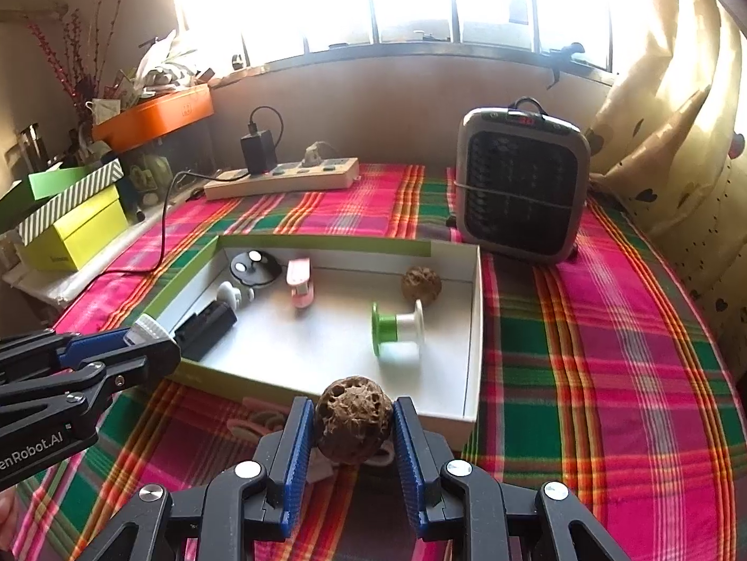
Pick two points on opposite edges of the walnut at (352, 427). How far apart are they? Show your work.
Real size ≈ 3.1 cm
Endpoints: (349, 464), (357, 376)
Size in the image = √((357 - 349)² + (464 - 376)²) = 88 px
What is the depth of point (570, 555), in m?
0.043
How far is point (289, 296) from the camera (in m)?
0.260
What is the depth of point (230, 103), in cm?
54.1
